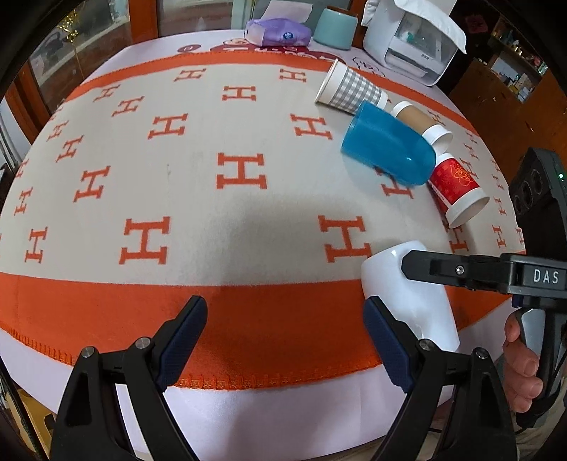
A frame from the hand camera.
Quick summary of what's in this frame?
A black two-fingered gripper is over a round table with an orange and cream cloth, near a white cup and several other cups lying on their sides, with a hand at the right edge.
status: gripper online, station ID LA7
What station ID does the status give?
The station ID is LA7.
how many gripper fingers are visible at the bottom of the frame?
Two fingers
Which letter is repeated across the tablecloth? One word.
H
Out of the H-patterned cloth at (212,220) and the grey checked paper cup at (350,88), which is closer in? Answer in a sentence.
In the comparison between the H-patterned cloth at (212,220) and the grey checked paper cup at (350,88), the closer to the camera is the H-patterned cloth.
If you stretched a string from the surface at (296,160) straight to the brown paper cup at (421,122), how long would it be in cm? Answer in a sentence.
distance from the surface at (296,160) to the brown paper cup at (421,122) is roughly 18.7 cm
